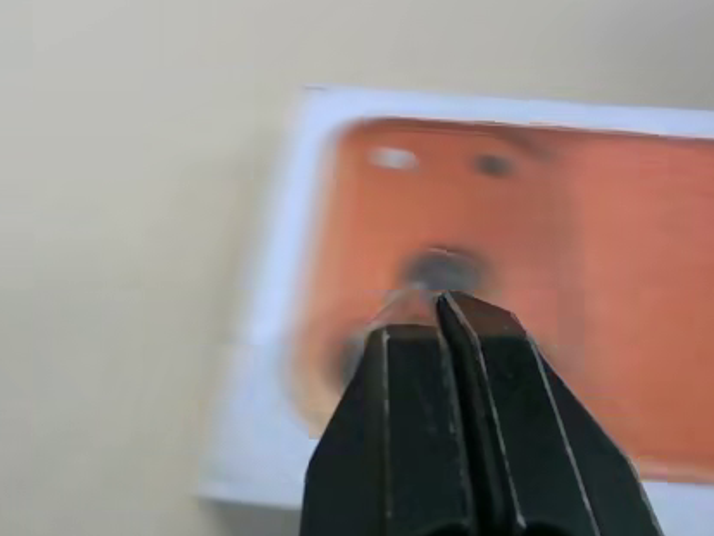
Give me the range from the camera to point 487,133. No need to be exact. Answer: The camera is 134mm from point 487,133.
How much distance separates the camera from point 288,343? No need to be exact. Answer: Point 288,343 sits about 110mm away.
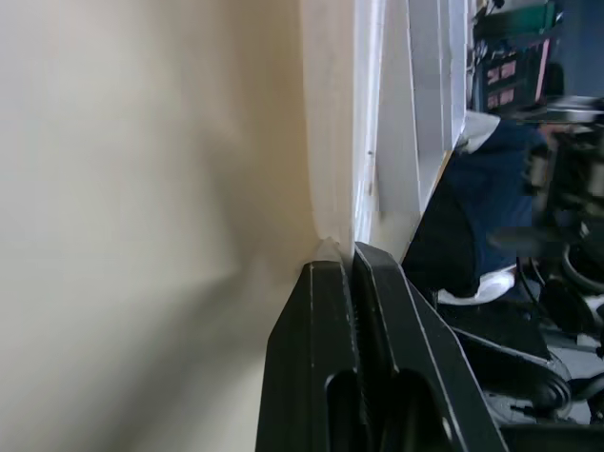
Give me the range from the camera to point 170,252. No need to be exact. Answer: The camera is 77mm from point 170,252.
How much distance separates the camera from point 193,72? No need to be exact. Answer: Point 193,72 sits about 80mm away.
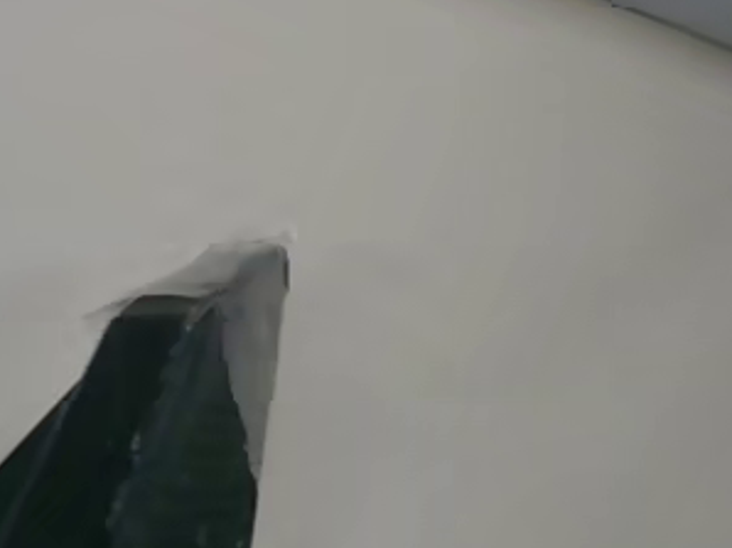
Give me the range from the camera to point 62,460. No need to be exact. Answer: The camera is 65mm from point 62,460.
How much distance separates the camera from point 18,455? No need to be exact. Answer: Point 18,455 sits about 67mm away.
